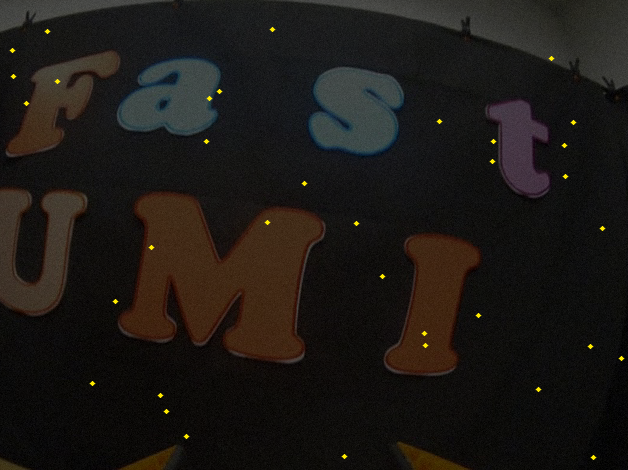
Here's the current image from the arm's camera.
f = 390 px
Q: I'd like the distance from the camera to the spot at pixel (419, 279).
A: Around 73.9 cm
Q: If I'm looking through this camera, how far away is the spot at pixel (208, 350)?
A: Around 69.2 cm
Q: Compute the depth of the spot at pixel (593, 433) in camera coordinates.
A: Around 69.0 cm
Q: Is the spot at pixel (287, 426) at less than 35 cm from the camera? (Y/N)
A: N
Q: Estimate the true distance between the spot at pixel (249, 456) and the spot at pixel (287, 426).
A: Around 11.3 cm
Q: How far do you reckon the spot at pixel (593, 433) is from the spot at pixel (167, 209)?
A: Around 120.0 cm
